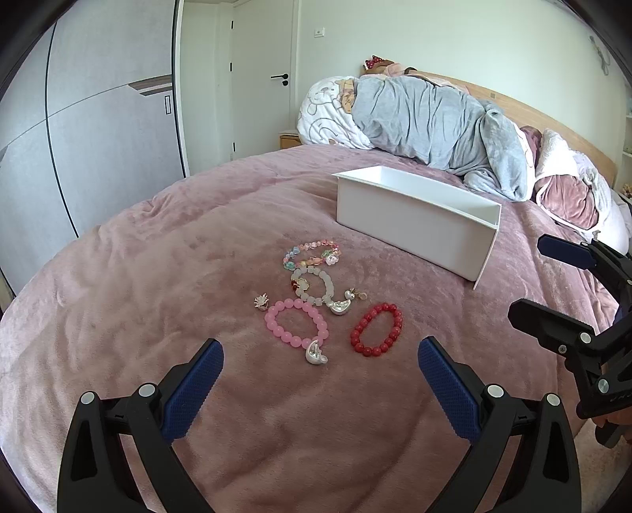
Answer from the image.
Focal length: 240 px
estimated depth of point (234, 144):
91.8 inches
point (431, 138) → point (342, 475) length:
43.2 inches
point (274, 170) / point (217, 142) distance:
84.5 inches
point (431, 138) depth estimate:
32.5 inches
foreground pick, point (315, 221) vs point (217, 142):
Point (315, 221)
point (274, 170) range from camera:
24.7 inches
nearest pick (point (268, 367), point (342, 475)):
Point (342, 475)
